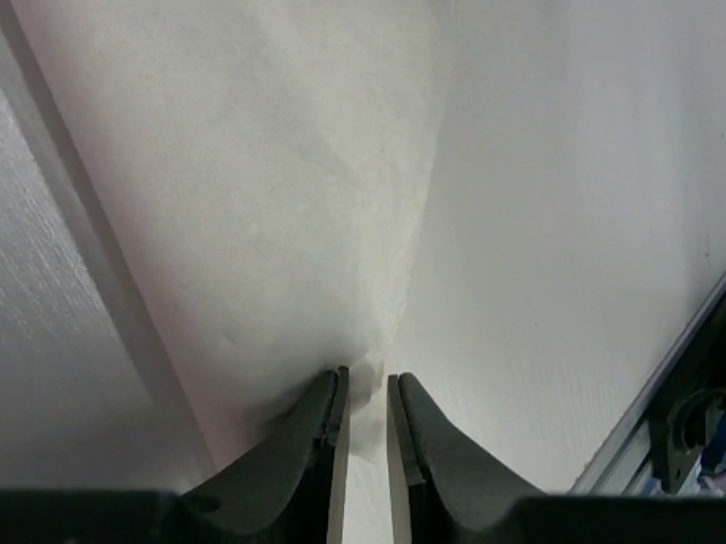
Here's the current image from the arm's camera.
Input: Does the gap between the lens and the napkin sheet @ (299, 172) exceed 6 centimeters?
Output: yes
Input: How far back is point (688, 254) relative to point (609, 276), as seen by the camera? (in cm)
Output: ~6.4 centimeters
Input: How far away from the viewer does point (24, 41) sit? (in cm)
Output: ~10.1 centimeters
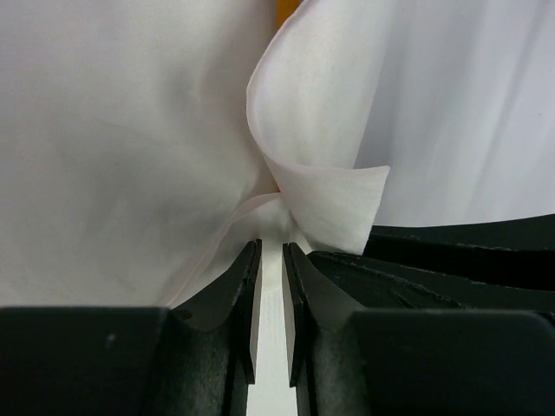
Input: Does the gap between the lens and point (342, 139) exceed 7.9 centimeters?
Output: yes
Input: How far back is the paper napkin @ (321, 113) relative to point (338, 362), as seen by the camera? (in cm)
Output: ~9.3 centimeters
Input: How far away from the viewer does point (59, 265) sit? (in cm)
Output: ~11.1 centimeters
